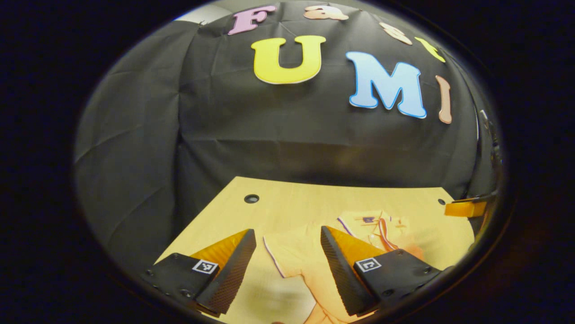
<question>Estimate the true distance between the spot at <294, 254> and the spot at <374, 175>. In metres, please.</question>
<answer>They're about 0.532 m apart.</answer>
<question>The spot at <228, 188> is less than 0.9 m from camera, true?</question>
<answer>Yes.</answer>
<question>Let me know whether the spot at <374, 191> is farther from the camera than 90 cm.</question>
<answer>No.</answer>
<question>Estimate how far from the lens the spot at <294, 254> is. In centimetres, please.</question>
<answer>About 29.4 cm from the camera.</answer>
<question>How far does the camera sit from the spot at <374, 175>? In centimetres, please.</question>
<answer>Around 59.0 cm.</answer>
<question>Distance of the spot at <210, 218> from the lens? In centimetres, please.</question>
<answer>Close to 40.3 cm.</answer>
